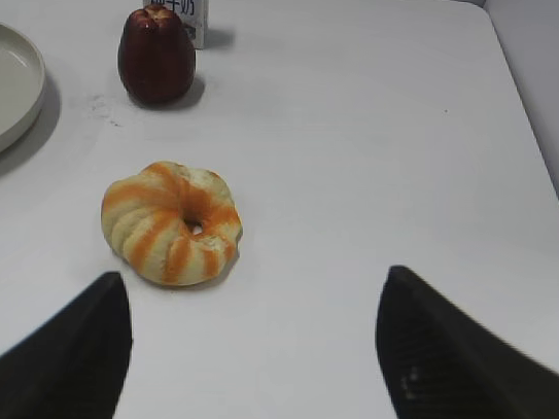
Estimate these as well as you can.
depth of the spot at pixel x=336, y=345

35.4 cm, roughly.

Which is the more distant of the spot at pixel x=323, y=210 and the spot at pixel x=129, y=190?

It would be the spot at pixel x=323, y=210.

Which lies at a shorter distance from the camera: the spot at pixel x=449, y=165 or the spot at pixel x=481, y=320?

That's the spot at pixel x=481, y=320.

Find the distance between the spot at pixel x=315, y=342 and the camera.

It's about 35.4 cm away.

